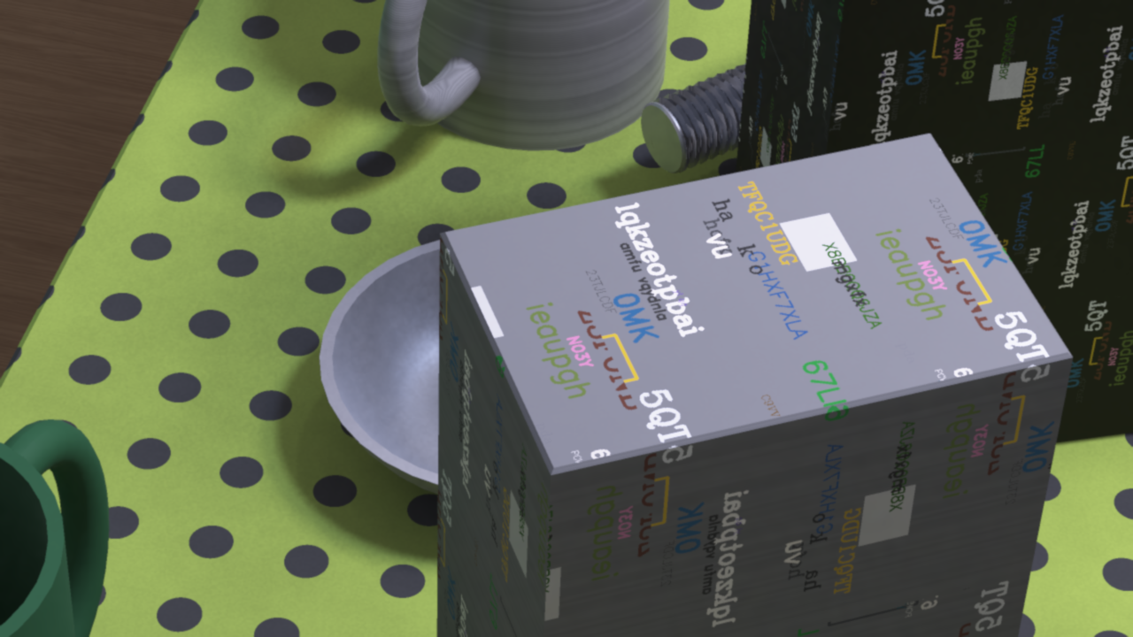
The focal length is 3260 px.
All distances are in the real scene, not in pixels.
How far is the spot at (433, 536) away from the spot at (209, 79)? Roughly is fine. Approx. 7 in.
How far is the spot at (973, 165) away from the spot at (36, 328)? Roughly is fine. Approx. 9 in.
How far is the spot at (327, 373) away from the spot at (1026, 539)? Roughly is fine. Approx. 8 in.
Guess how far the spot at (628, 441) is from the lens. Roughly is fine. Approx. 22 in.
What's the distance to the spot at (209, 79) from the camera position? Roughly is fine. Approx. 35 in.
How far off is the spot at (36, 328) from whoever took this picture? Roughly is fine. Approx. 32 in.
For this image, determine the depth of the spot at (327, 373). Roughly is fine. Approx. 30 in.
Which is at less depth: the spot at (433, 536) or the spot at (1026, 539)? The spot at (1026, 539).
